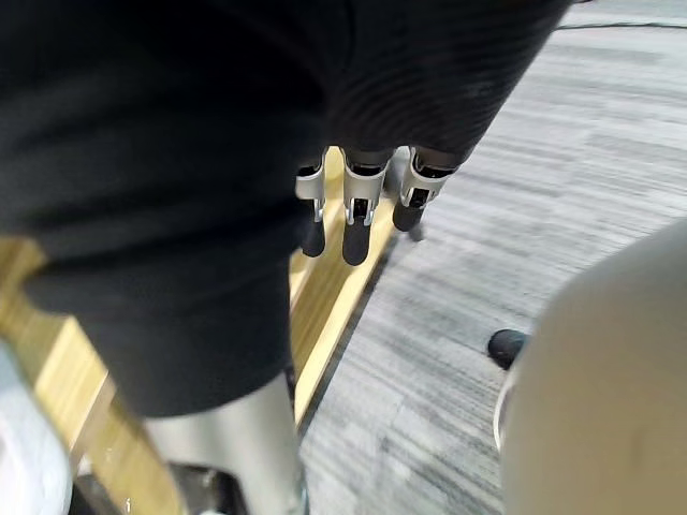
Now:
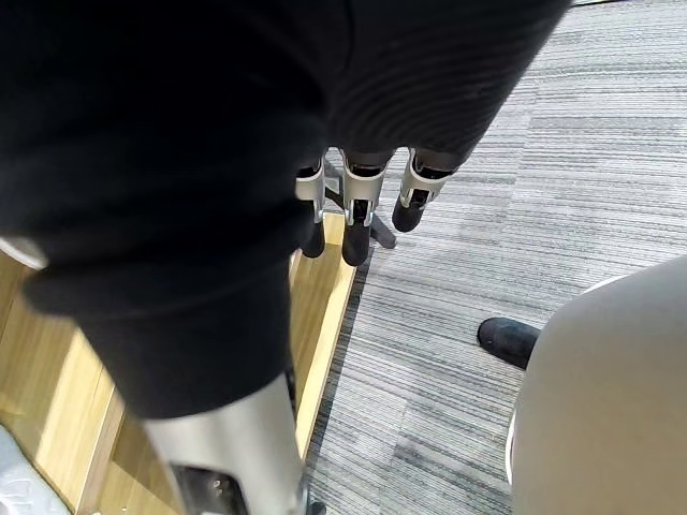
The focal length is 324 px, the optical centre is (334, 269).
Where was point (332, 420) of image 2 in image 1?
[324, 402]
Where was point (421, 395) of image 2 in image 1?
[419, 394]
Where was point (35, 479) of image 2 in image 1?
[35, 405]
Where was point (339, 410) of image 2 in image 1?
[334, 394]
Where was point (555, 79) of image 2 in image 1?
[621, 98]
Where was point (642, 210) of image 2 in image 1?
hidden
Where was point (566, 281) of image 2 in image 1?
hidden
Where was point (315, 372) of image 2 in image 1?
[317, 354]
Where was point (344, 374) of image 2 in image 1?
[344, 360]
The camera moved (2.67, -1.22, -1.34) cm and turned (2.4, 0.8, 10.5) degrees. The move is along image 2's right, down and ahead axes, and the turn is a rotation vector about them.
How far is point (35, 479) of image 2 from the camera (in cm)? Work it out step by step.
Match in image 1: (35, 405)
Lens distortion: too large to triangulate
Depth: about 27.3 cm
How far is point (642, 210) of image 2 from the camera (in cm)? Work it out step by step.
Match in image 1: hidden, so can't triangulate
Depth: about 47.7 cm
